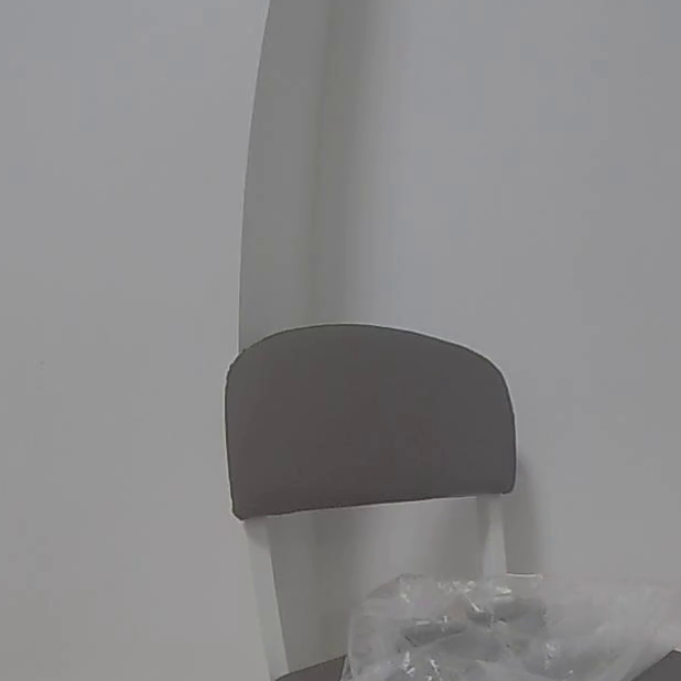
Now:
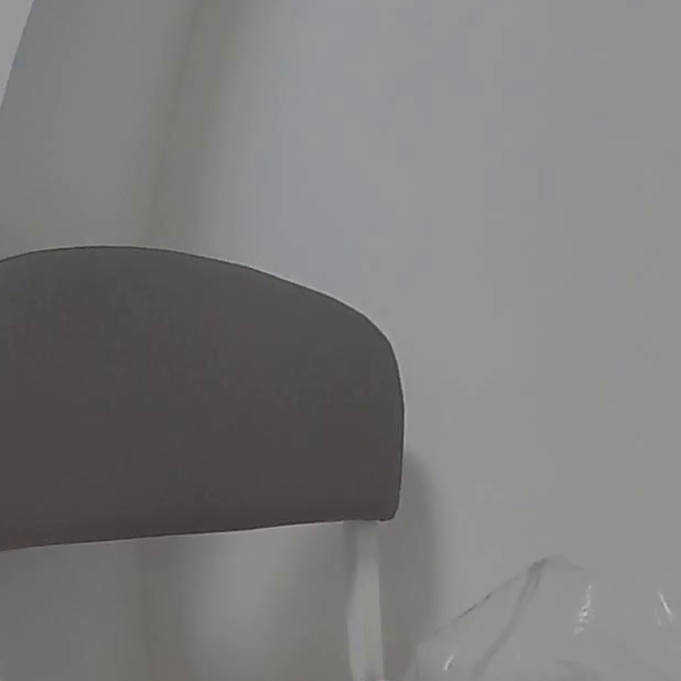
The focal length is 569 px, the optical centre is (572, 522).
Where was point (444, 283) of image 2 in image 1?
[529, 326]
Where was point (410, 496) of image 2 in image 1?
[521, 478]
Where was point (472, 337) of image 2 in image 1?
[552, 363]
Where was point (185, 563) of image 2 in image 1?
[355, 532]
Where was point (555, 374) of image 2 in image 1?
[614, 383]
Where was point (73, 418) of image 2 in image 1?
[327, 431]
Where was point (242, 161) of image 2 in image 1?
[374, 247]
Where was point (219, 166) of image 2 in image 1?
[357, 252]
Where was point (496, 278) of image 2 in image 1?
[565, 318]
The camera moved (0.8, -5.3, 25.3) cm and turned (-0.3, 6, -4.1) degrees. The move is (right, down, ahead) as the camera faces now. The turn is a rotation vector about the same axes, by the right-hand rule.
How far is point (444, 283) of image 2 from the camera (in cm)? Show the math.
Same point in image 1: (529, 326)
Lens distortion: too large to triangulate
Depth ≈ 60.0 cm
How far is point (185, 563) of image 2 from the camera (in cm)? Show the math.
Same point in image 1: (355, 532)
Lens distortion: too large to triangulate
Depth ≈ 57.8 cm
